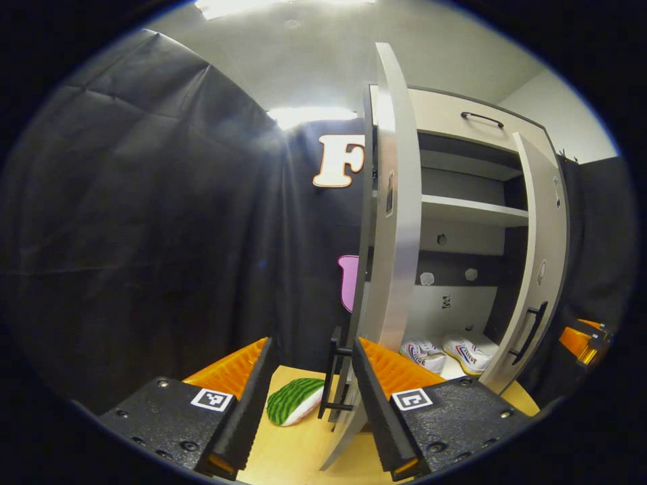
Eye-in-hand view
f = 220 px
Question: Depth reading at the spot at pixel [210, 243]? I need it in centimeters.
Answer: roughly 50.2 cm

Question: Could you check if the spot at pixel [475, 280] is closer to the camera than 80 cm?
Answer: yep

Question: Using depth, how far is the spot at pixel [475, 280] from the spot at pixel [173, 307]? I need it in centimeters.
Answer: roughly 84.3 cm

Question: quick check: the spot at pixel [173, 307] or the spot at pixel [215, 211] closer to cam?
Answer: the spot at pixel [173, 307]

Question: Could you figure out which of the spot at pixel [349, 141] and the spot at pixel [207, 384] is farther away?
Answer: the spot at pixel [349, 141]

